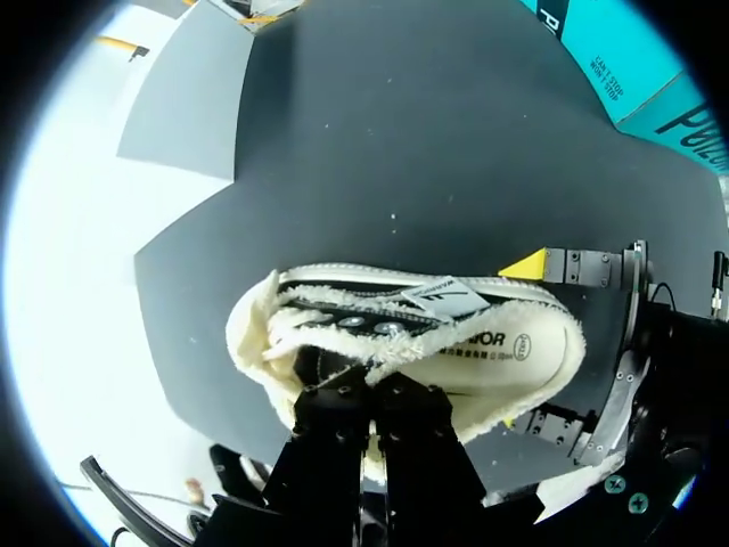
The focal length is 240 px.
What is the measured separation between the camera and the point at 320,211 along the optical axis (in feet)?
0.615

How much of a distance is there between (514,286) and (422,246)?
0.071 metres

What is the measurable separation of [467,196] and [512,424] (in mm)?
163

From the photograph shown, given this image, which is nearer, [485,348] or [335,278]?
[485,348]

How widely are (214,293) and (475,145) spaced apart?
295mm

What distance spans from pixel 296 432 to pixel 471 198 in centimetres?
17.0

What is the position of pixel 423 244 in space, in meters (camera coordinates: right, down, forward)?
(0.037, -0.026, 0.169)

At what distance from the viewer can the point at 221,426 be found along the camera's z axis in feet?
0.903

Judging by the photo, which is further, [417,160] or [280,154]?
[280,154]

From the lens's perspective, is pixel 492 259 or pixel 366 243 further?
pixel 366 243

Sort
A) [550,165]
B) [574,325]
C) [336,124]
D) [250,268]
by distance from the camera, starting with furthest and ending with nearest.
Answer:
[250,268], [336,124], [550,165], [574,325]

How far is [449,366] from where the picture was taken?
136mm

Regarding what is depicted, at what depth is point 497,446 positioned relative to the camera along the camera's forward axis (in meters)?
0.164

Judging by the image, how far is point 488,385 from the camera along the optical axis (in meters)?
0.131

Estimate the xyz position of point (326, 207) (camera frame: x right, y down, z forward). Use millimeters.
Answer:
(-36, -58, 186)

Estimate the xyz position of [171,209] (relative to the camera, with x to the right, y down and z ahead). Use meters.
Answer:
(-0.244, -0.087, 0.209)

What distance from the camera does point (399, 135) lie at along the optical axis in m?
0.163

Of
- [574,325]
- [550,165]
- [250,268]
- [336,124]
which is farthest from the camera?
[250,268]

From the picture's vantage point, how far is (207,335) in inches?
9.75

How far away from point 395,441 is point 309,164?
20.3 centimetres

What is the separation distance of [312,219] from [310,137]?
0.255 ft

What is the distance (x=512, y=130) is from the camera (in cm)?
13.7

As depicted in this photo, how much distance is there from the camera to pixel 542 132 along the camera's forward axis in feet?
0.422
